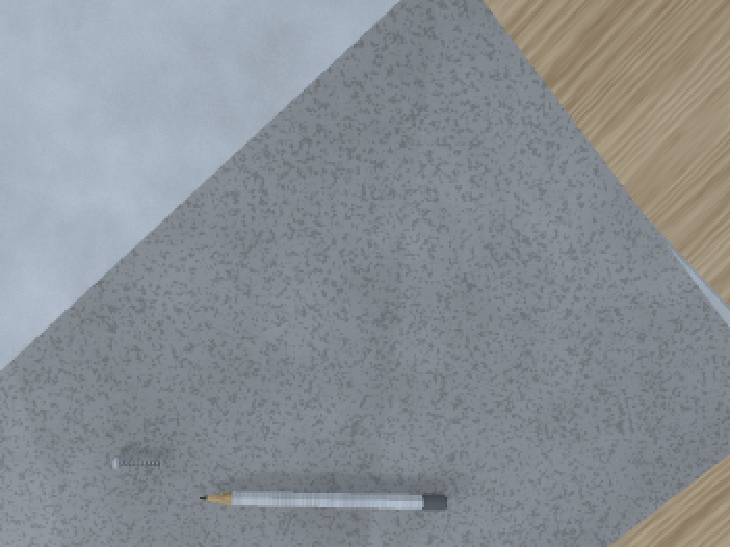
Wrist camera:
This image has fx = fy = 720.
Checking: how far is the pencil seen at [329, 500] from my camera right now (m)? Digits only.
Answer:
0.341
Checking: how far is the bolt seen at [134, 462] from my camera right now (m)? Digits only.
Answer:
0.335
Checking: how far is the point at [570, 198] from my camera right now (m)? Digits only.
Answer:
0.341
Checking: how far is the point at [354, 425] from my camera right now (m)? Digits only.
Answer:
0.345
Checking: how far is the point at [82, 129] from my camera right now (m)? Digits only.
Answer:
0.321
